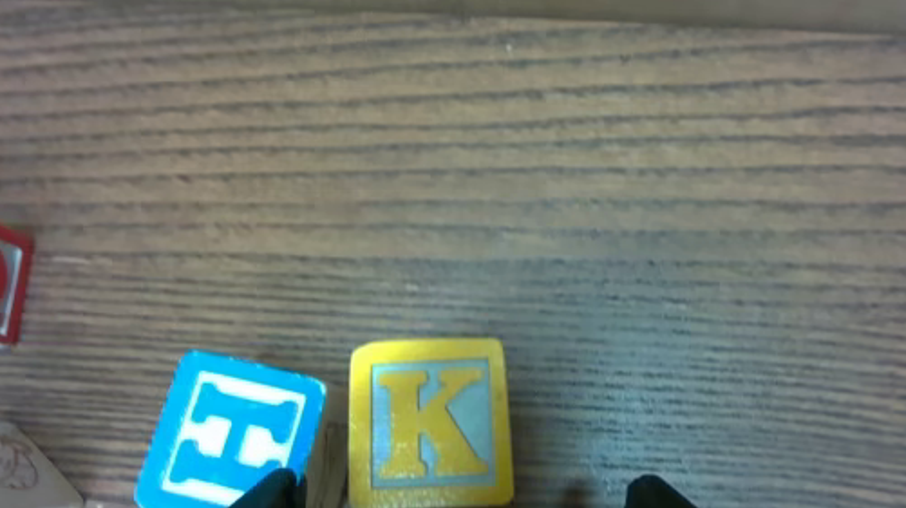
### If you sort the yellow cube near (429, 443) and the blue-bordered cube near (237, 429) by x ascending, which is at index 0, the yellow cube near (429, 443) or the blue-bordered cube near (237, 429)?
the blue-bordered cube

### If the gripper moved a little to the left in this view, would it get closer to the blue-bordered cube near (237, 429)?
yes

